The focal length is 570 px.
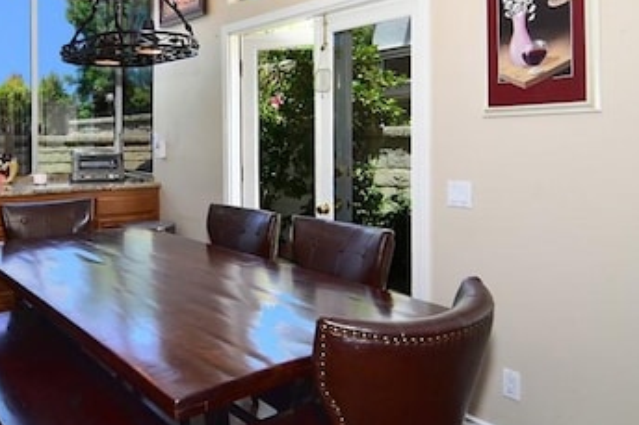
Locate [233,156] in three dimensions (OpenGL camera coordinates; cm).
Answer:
(-61, 39, -394)

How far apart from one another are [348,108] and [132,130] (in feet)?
8.46

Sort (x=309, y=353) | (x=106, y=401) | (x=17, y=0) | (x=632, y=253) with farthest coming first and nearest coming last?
(x=17, y=0) → (x=632, y=253) → (x=106, y=401) → (x=309, y=353)

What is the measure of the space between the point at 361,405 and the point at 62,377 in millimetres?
1191

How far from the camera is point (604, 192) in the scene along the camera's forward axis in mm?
2317

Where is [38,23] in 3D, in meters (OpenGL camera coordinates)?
(-2.46, 1.66, -4.55)

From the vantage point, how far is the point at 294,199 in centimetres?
366

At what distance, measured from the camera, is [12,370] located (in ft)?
6.42

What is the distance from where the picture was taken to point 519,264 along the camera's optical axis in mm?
2573

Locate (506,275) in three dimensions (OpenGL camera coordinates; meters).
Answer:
(0.75, -0.24, -2.62)

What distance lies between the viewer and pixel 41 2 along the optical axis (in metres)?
4.56

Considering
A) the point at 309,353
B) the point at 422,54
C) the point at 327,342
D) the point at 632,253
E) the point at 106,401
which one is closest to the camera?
the point at 327,342

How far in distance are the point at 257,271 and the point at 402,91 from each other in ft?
4.10

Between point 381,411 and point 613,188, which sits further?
point 613,188

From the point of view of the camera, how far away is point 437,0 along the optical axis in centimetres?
267

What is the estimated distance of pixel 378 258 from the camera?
2.31 m

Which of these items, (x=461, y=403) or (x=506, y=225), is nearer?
(x=461, y=403)

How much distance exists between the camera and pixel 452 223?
2770mm

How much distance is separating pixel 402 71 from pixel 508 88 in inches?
23.6

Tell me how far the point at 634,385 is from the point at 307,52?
2.22 metres

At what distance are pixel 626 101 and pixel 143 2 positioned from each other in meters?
4.02

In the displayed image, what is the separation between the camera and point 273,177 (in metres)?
3.80

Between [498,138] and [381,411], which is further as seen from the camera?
[498,138]
